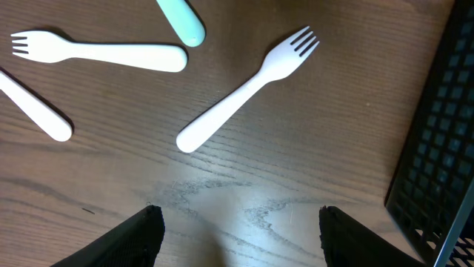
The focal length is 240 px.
[request] quick check: the black basket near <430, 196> left or right of the tool tip
[reply] Right.
[request] quick check: the fork near <290, 53> left or right of the tool tip
[reply] Right.
[request] how much further does the gripper need to advance to be level with the fork near <290, 53>
[centimeters]
[reply] 14.3 cm.
[request] vertical distance from gripper axis to the fork near <290, 53> (gripper frame)? [centimeters]
[reply] 4.4 cm up.
